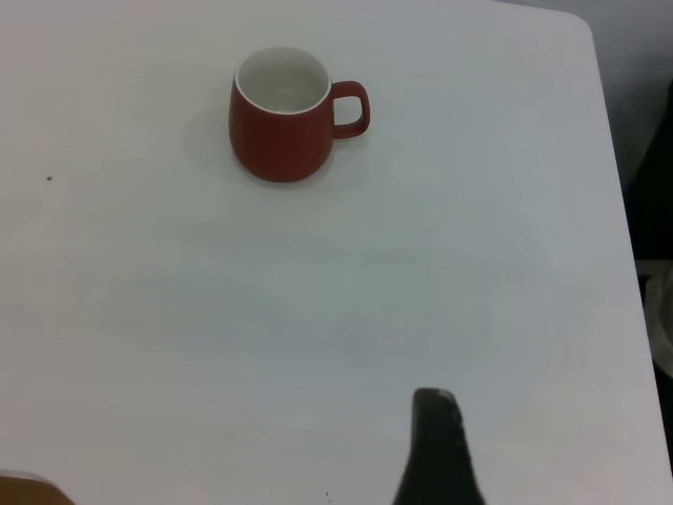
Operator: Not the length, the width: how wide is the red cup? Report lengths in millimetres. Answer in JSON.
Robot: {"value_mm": 106}
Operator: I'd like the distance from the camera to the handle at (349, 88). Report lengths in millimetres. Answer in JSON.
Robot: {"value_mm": 568}
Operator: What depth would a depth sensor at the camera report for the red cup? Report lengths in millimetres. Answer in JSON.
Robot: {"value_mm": 521}
